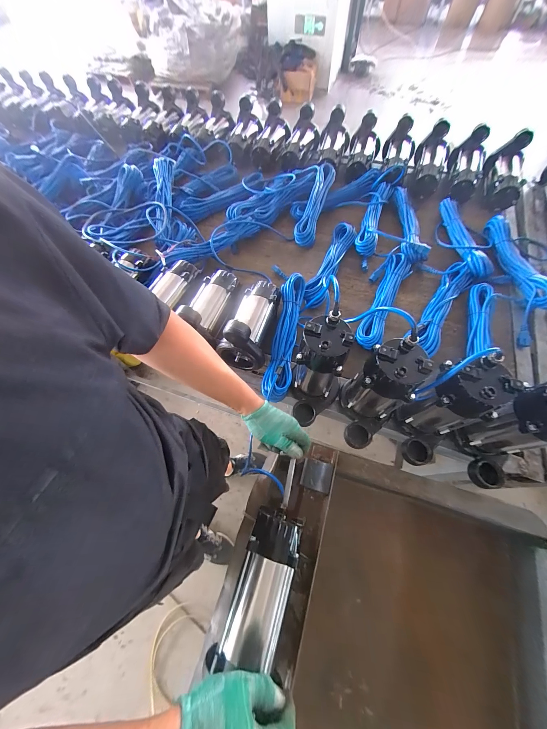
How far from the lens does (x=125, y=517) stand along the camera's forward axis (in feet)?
0.821

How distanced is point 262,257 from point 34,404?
830mm

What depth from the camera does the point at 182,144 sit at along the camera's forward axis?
39.60 inches

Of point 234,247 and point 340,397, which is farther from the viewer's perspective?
point 234,247

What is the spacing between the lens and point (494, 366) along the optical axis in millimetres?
396

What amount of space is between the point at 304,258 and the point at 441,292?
449 millimetres

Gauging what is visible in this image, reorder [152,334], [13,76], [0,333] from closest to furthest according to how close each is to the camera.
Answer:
[0,333], [152,334], [13,76]

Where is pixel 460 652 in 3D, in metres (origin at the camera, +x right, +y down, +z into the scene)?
(0.372, 0.574, 0.501)

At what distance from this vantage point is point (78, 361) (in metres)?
0.201

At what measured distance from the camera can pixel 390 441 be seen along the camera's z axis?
1255mm

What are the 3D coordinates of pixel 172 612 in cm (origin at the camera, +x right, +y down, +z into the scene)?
(-41.7, 102.1, 103.4)

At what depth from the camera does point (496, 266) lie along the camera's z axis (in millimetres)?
743

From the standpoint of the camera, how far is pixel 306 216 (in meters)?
0.827

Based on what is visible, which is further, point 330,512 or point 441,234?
point 441,234

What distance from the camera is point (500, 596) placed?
51.8 cm

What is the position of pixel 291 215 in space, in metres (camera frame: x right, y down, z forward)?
(0.064, -0.526, 0.887)

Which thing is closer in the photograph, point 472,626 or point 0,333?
point 0,333

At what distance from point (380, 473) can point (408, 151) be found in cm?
116.9

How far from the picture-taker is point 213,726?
26.1 centimetres

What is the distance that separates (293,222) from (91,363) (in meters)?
0.877

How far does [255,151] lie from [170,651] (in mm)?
1990

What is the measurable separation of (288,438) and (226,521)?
0.957 meters

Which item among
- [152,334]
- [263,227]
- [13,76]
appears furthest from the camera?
[13,76]
